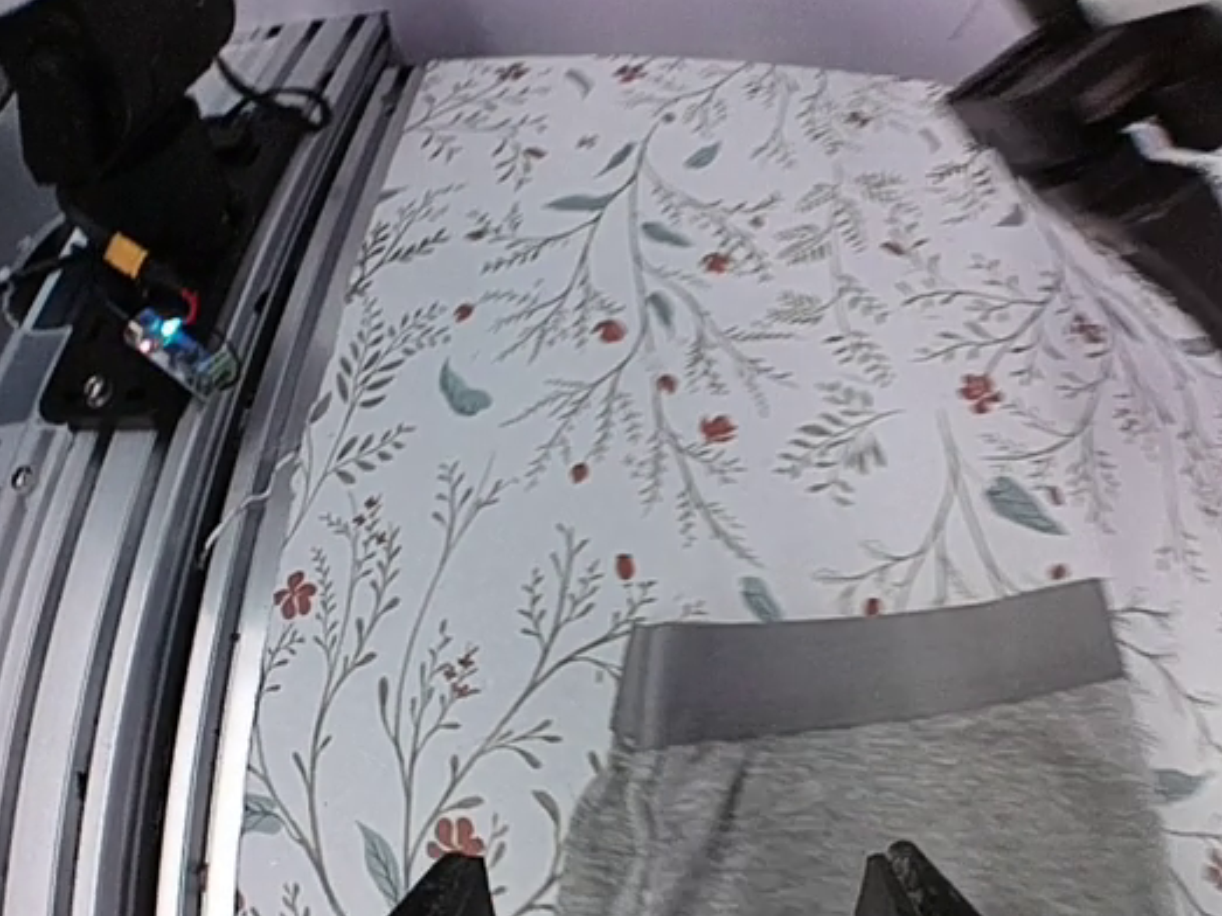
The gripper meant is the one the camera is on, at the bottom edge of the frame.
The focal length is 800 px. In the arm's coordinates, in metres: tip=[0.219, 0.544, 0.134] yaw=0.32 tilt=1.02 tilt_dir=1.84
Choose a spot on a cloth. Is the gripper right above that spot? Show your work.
Cloth: pixel (713, 851)
Where the gripper would land: (649, 913)
Offset right in the image ≈ 0.018 m
Offset up in the image ≈ 0.017 m
Image right, in the arm's axes = (cos(yaw), sin(yaw)) = (cos(0.32), sin(0.32)) = (0.949, 0.315)
Image up, in the arm's axes = (-sin(yaw), cos(yaw)) = (-0.315, 0.949)
Move = offset right · image right + offset up · image up = 0.018 · (0.949, 0.315) + 0.017 · (-0.315, 0.949) = (0.012, 0.022) m
Goal = tip + move = (0.219, 0.544) + (0.012, 0.022) = (0.231, 0.566) m
Distance to move = √(0.012² + 0.022²) = 0.025 m
Lined up (within 0.02 m)? 0.025 ≥ 0.02, so no
